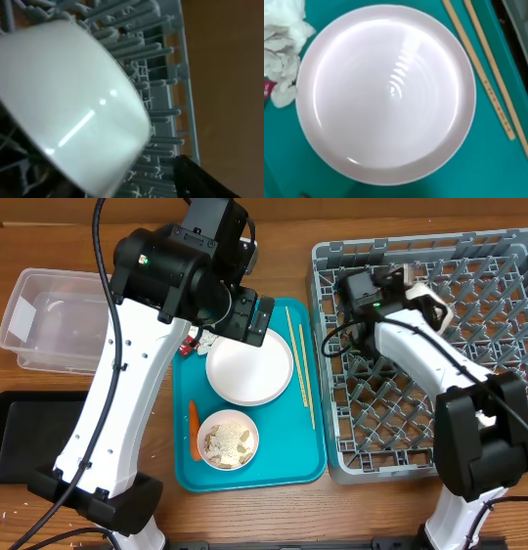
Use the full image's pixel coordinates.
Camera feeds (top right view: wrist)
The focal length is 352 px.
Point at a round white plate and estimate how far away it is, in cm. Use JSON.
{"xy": [385, 94], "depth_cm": 37.8}
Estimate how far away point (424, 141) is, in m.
0.385
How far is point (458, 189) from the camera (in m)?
0.395
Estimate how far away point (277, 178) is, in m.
0.386
